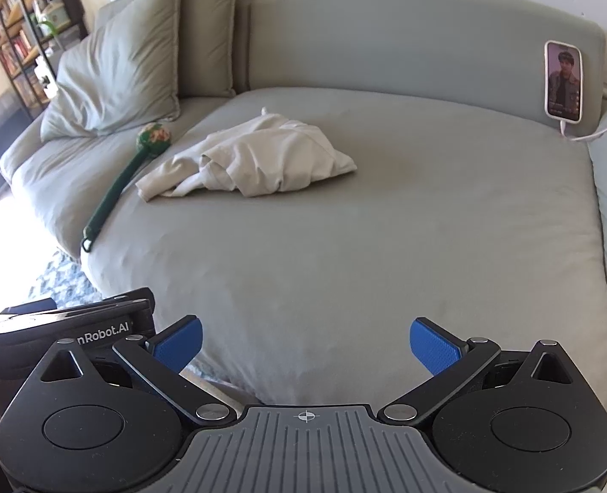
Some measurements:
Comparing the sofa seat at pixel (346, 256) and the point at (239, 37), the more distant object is the point at (239, 37).
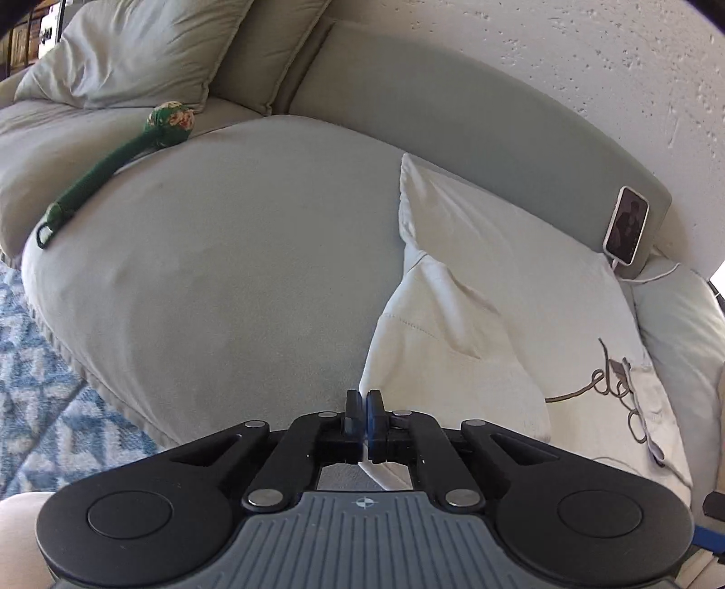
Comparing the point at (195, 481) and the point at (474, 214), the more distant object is the point at (474, 214).
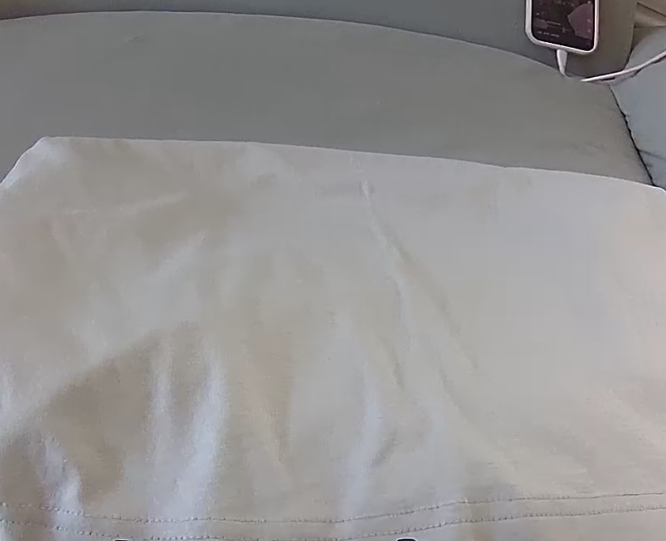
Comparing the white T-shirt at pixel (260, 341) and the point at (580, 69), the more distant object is the point at (580, 69).
